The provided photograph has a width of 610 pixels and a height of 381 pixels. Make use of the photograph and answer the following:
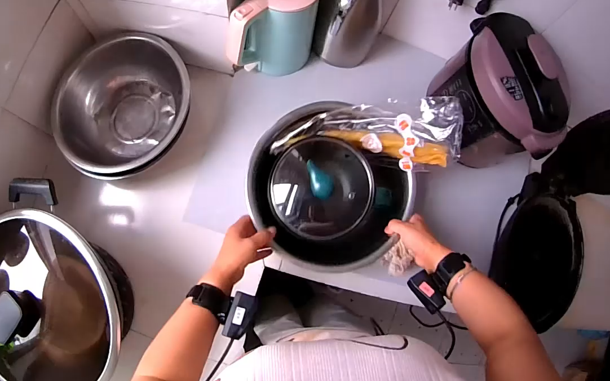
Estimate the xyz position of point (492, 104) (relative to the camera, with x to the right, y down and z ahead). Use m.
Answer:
(0.319, -0.131, 0.505)

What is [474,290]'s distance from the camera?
445mm

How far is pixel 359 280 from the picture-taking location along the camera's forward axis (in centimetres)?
72.4

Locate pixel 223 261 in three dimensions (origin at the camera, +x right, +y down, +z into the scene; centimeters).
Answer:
(-11.5, 10.5, 48.8)

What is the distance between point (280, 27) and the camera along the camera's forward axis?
1.855ft

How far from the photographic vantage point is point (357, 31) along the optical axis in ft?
2.089

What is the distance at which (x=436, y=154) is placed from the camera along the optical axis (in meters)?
0.550

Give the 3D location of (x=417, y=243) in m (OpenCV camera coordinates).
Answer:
(0.187, 0.089, 0.550)

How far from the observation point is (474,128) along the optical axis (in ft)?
1.858

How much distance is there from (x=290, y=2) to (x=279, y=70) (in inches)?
8.16

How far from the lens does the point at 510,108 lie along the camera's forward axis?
1.606 ft

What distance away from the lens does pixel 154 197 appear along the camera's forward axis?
2.355 feet

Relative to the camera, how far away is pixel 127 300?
1.933ft
